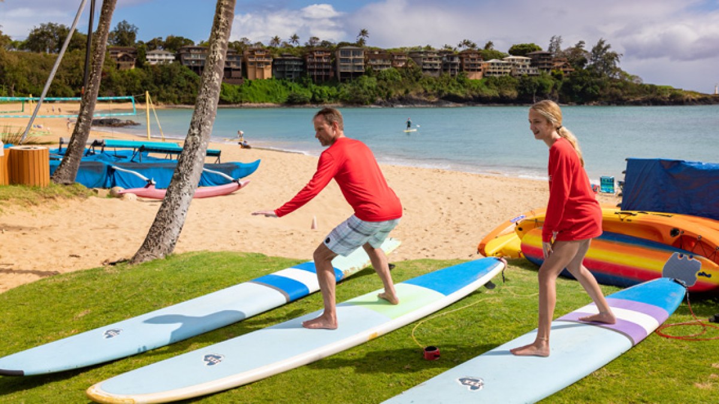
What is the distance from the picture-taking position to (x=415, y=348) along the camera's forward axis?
15.7ft

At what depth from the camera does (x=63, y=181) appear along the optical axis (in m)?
12.8

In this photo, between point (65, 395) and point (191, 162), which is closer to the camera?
point (65, 395)

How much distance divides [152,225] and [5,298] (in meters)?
1.97

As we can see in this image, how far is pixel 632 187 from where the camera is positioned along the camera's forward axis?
8.41 meters

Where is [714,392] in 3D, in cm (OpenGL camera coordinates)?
(232, -125, -373)

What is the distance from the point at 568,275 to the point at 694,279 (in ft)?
6.93

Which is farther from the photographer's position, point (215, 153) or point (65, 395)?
point (215, 153)

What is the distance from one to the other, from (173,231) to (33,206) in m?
4.64

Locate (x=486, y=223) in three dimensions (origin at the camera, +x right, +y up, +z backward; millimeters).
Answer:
(3023, -515, -13609)

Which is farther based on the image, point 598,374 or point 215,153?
point 215,153

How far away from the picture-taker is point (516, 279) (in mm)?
6883

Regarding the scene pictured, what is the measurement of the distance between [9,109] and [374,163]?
57473 mm

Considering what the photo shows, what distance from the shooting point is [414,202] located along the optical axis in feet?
54.5

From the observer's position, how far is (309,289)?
6.25m

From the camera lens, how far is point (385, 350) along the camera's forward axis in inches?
187

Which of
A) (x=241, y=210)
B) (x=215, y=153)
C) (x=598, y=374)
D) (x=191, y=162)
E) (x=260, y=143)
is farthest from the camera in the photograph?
(x=260, y=143)

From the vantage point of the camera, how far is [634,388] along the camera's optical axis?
384cm

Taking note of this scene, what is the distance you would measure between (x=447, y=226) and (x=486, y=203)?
3.88 m

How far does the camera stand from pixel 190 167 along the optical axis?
7.87 metres

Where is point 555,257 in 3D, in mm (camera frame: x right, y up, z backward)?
(1371, -386, -3998)

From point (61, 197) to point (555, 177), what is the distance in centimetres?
1105

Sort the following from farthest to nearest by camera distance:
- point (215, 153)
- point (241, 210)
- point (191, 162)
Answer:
point (215, 153)
point (241, 210)
point (191, 162)
